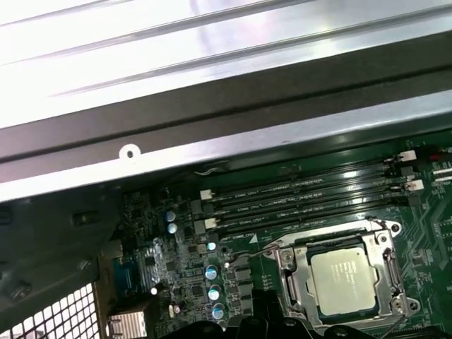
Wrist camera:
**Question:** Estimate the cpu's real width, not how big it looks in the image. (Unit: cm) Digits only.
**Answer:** 4.2

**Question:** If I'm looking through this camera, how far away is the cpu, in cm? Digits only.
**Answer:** 19.5

